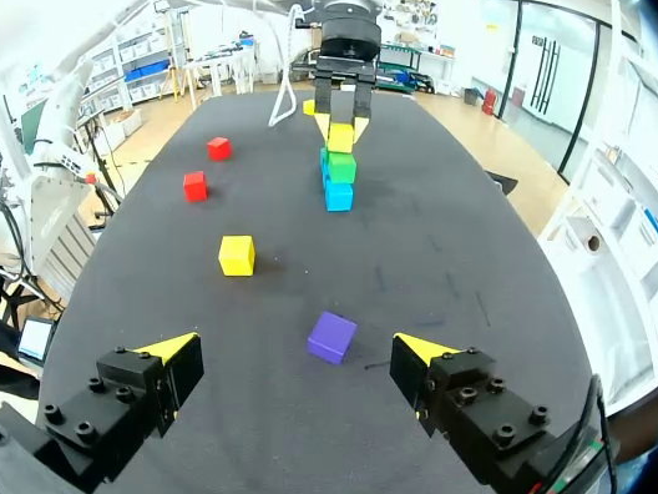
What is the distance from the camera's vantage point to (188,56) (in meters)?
2.785

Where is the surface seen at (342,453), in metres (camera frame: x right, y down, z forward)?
(0.014, 0.157, 0.155)

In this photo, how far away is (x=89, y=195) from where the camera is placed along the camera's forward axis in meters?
1.486

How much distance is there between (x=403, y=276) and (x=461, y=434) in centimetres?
22.9

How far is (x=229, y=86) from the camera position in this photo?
9.855 feet

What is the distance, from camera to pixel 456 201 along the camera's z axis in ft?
1.217

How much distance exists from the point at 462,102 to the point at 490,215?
434.1 centimetres

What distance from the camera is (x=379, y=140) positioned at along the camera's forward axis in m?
0.488

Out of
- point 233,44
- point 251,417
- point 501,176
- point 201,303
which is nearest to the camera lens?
point 251,417

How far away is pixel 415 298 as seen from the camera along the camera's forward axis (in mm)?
255

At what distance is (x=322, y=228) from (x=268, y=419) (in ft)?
0.711

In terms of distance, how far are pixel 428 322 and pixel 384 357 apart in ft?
0.192

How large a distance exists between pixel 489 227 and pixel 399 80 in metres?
3.986

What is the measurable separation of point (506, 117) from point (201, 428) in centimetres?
477.7

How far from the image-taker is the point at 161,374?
6.3 cm

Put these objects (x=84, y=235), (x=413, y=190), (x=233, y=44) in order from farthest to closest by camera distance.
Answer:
1. (x=233, y=44)
2. (x=84, y=235)
3. (x=413, y=190)

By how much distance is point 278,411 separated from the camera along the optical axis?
0.579ft

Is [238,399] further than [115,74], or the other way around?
[115,74]

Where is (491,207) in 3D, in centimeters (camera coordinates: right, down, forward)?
(26.7, -6.3, 36.8)

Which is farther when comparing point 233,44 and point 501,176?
point 233,44

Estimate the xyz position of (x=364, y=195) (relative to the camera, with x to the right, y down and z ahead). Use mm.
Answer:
(50, -72, 363)

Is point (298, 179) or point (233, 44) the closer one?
point (298, 179)

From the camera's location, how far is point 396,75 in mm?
3274
